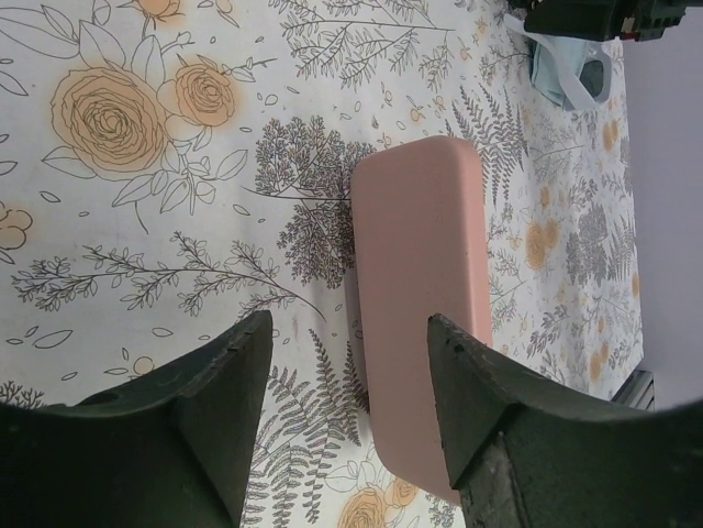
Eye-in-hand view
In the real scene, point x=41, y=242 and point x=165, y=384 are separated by 9.5 cm, point to point.
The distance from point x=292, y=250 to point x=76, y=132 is 10.1 cm.
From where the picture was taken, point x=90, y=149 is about 15.2 cm away.
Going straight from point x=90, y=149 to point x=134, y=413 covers 12.7 cm.
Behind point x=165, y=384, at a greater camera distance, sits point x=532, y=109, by 32.6 cm.
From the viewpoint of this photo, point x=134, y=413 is 6.2 cm away.
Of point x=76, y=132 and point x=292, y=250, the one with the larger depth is point x=292, y=250.
